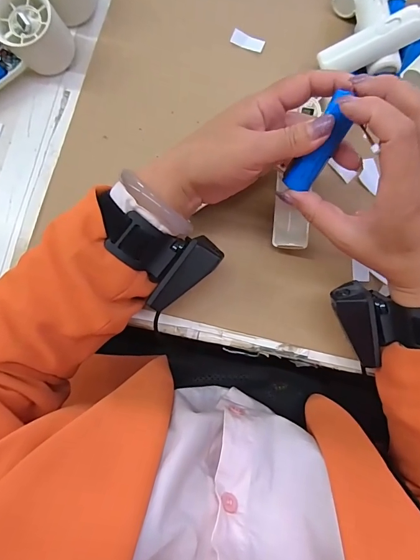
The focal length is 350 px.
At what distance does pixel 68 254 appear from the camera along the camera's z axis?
0.253 meters

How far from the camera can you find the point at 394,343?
27.7 centimetres

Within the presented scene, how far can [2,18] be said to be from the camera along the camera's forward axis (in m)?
0.312

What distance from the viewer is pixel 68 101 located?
0.358 metres

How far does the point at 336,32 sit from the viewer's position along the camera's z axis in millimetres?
349

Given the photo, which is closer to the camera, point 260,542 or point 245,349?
point 260,542

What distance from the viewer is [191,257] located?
0.912 feet

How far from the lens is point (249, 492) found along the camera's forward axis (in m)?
0.248

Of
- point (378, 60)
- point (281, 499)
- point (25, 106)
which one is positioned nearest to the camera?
point (281, 499)

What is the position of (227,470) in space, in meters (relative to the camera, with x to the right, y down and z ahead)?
(0.013, 0.130, 0.252)

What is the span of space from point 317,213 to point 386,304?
95mm

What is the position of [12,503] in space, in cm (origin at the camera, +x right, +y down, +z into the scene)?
(-9.4, 10.6, 18.3)

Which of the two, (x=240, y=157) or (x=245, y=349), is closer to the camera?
(x=240, y=157)

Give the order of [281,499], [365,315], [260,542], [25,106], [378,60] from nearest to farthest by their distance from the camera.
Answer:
1. [260,542]
2. [281,499]
3. [365,315]
4. [378,60]
5. [25,106]

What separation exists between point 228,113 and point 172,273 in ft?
0.419

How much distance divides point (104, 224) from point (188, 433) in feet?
0.516

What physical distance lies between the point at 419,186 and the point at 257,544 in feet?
0.775

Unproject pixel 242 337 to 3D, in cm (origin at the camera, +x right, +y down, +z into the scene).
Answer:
(3.2, 5.4, 33.8)

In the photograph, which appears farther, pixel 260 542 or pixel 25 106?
pixel 25 106

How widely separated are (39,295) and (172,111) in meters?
0.222

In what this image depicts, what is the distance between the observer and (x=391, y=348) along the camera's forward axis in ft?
0.921

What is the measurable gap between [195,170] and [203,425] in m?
0.182

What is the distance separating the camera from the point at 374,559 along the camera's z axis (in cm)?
19.0
